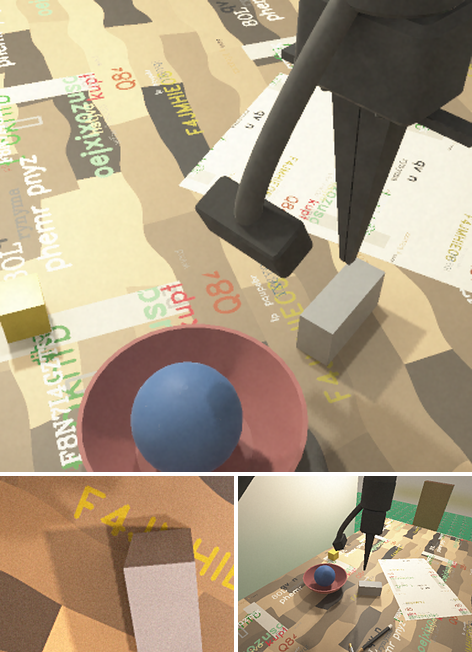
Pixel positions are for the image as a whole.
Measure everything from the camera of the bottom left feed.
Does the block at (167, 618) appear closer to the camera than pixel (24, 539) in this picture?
Yes
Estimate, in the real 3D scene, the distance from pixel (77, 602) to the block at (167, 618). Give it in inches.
Around 2.4 inches
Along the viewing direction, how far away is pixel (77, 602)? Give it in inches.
Around 7.3 inches
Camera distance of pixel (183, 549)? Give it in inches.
Around 5.5 inches
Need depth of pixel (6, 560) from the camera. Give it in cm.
Around 18.1 centimeters
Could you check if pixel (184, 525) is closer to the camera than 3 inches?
No
